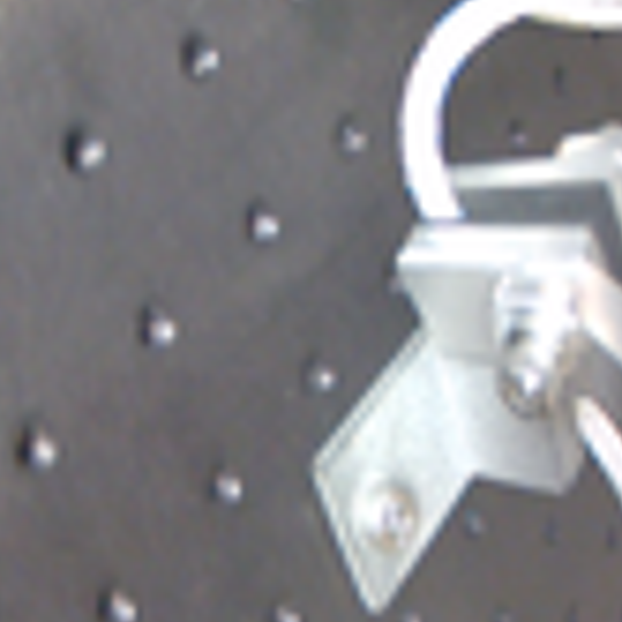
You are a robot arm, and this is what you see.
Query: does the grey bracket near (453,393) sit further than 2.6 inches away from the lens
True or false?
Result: true
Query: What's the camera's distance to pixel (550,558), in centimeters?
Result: 20.1 centimeters
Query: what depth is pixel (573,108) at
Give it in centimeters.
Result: 20.3 centimeters
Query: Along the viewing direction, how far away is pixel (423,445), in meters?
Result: 0.163 meters
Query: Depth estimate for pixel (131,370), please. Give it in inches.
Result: 4.9 inches
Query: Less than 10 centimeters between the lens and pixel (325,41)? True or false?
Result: false
